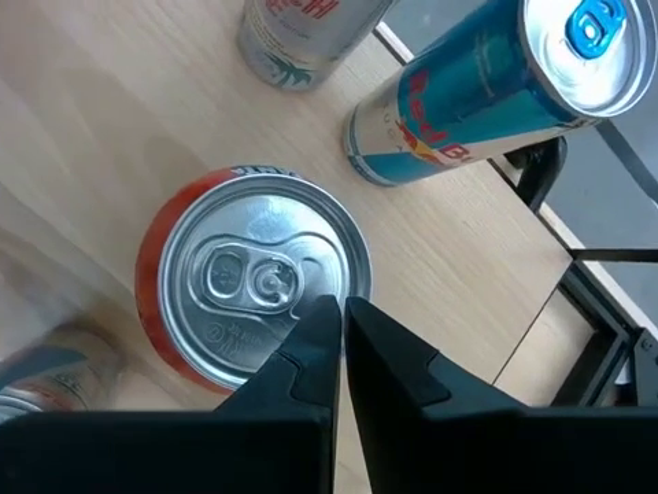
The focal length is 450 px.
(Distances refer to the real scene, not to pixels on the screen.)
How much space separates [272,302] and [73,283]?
0.563 feet

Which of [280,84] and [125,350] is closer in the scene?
[280,84]

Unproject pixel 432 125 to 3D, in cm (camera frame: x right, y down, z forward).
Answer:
(4.0, -4.7, 17.3)

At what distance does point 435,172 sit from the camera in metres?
0.211

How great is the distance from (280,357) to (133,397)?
0.709 feet

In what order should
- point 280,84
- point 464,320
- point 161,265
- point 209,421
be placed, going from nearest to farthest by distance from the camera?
point 209,421 < point 161,265 < point 280,84 < point 464,320

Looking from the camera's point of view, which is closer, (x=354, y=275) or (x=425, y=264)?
(x=354, y=275)

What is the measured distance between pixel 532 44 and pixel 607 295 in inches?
11.26

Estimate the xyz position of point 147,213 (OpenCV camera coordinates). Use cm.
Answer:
(-8.9, -1.6, 21.2)

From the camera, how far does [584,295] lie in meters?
0.344

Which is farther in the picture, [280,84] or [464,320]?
[464,320]

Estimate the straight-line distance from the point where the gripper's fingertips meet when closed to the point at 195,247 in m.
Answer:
0.046

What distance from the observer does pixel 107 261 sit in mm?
206

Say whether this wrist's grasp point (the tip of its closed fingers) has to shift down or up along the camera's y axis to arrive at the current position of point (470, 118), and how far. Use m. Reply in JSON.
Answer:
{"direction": "up", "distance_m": 0.062}

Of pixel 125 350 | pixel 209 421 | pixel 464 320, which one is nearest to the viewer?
pixel 209 421

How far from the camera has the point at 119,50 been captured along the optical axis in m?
0.209

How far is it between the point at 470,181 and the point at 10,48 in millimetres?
253

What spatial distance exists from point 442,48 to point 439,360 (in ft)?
0.427

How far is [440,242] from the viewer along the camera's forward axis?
10.65 inches

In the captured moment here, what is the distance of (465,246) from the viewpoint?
0.276 meters

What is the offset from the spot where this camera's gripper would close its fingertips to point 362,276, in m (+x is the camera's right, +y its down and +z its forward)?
(0.005, -0.009, 0.022)

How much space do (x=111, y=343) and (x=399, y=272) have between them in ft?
0.555

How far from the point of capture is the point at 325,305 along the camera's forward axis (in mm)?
98

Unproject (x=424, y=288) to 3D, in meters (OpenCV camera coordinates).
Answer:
(0.056, 0.025, 0.266)

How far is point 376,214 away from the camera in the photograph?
0.837 feet

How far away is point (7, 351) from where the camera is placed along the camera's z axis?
0.748 ft

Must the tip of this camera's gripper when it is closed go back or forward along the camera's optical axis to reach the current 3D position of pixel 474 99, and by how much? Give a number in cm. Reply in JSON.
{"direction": "forward", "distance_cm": 3.9}
